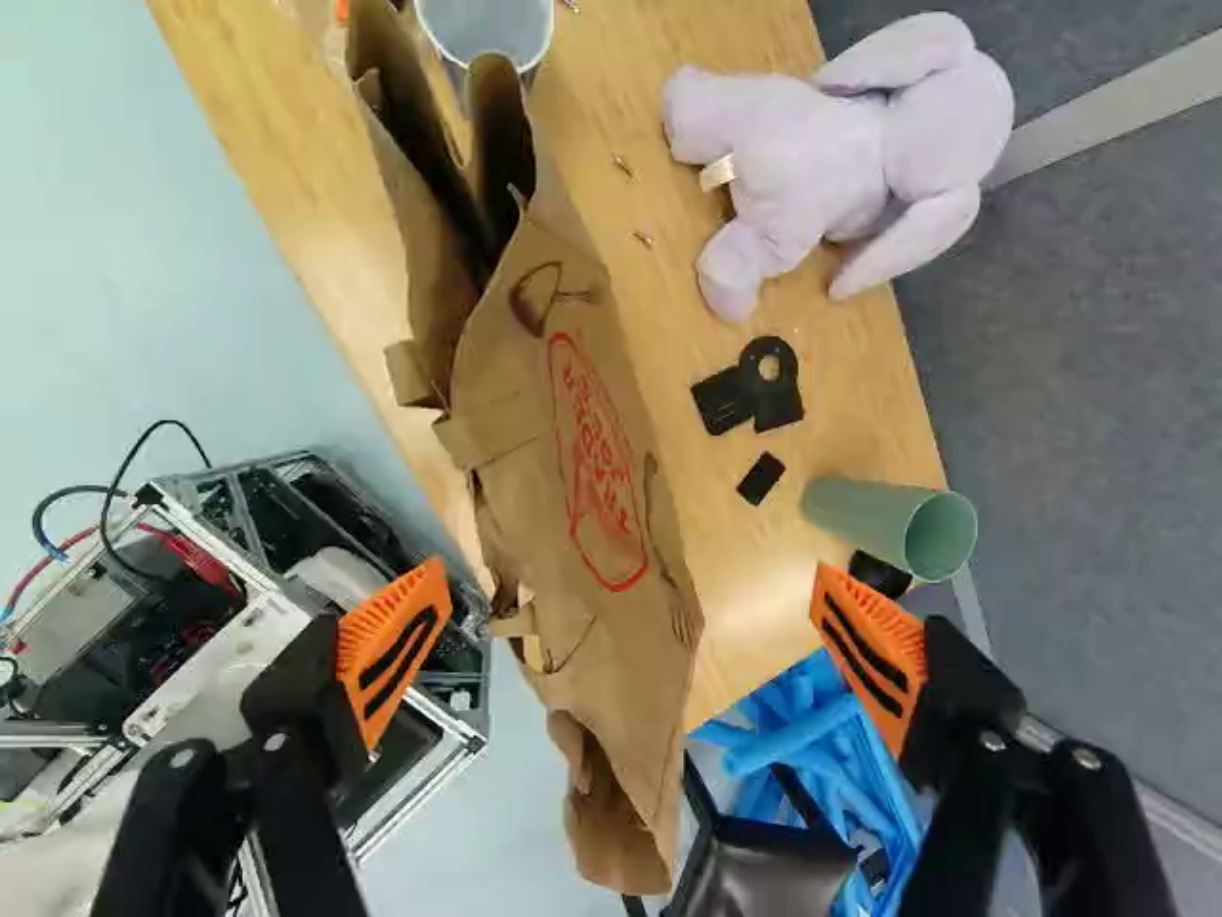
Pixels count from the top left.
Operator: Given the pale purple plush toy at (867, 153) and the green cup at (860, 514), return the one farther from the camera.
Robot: the green cup
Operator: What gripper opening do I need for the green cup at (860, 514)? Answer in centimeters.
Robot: 7.2 cm
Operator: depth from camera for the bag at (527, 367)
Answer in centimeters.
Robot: 22.8 cm
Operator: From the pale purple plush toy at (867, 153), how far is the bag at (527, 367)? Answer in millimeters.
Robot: 383 mm
